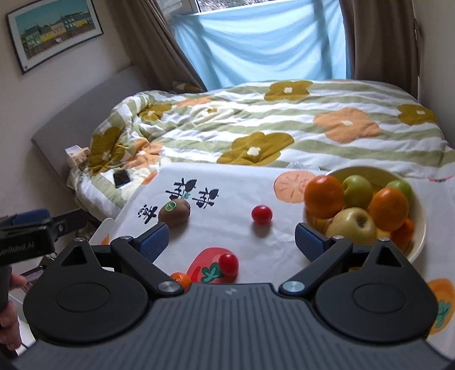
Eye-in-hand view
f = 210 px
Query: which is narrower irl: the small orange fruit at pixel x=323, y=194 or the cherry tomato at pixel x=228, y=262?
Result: the cherry tomato
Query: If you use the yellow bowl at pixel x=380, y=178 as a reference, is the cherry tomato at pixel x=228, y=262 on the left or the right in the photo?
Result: left
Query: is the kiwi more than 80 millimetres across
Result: no
